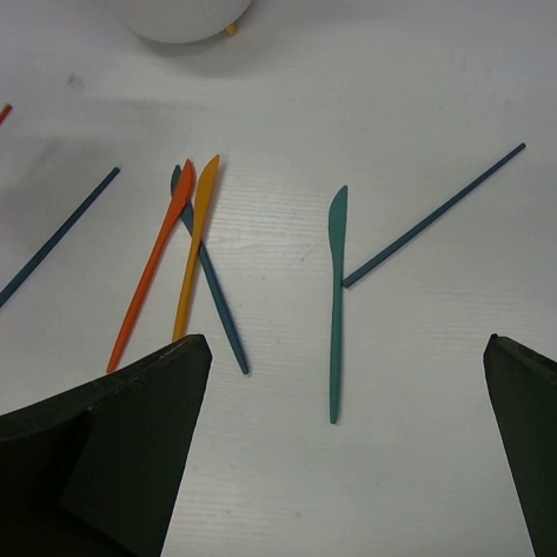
tool tip to the teal knife at pixel (336, 307) along axis = 14 centimetres
